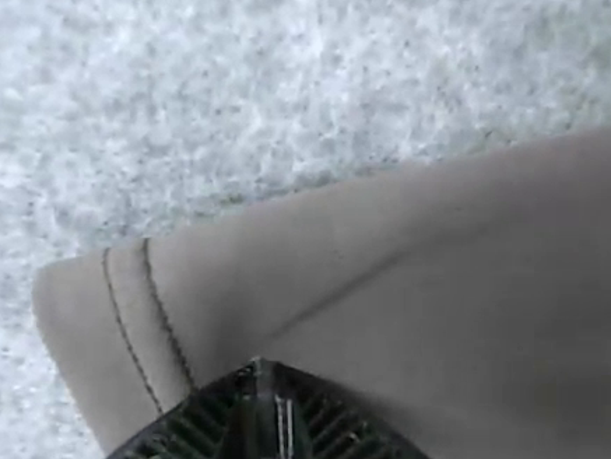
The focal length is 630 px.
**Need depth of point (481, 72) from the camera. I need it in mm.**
99 millimetres

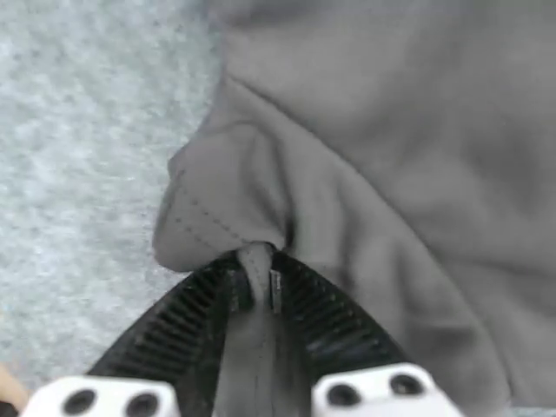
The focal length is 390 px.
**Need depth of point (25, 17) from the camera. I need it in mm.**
89 millimetres

